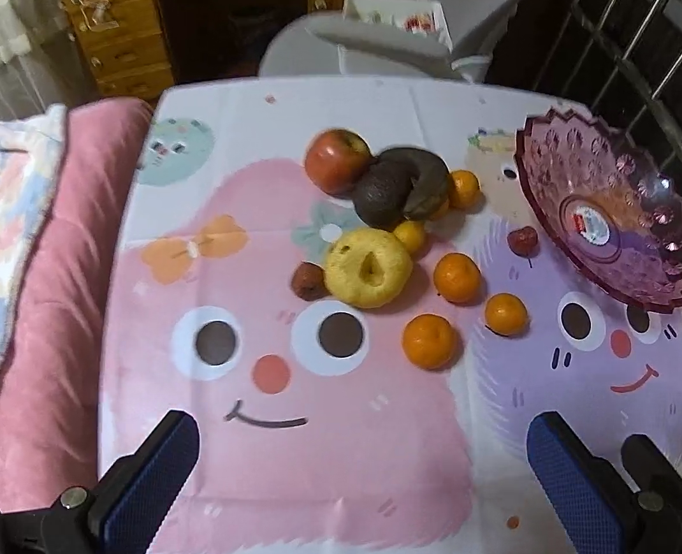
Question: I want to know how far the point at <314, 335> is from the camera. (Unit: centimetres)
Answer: 34.2 cm.

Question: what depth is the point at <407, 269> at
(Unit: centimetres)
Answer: 32.4 cm.

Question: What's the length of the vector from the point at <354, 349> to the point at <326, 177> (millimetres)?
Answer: 166 mm.

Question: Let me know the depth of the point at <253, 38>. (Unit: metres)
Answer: 1.389 m.

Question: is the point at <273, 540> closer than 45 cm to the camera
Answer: Yes.

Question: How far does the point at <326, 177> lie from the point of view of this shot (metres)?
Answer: 0.376 m.

